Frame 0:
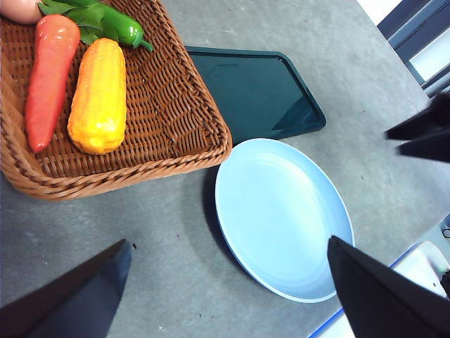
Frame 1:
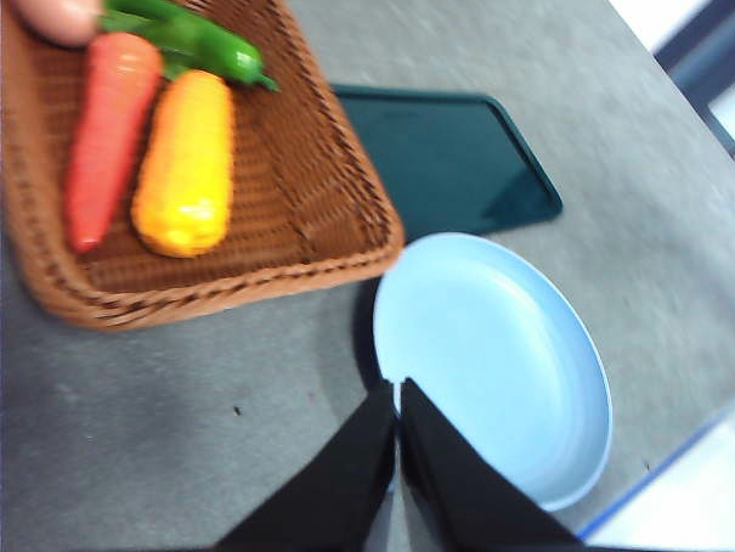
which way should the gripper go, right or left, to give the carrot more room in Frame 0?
right
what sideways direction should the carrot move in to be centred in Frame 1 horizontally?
right
